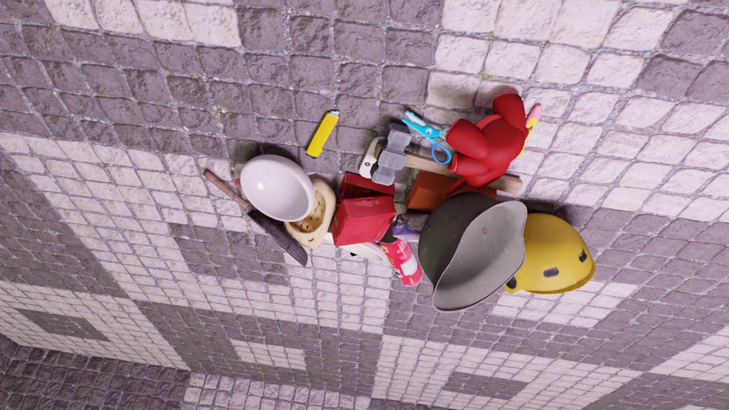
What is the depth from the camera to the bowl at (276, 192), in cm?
116.9
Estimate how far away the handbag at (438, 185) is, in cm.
114.9
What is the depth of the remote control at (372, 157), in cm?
110.6
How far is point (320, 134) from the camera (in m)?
1.056
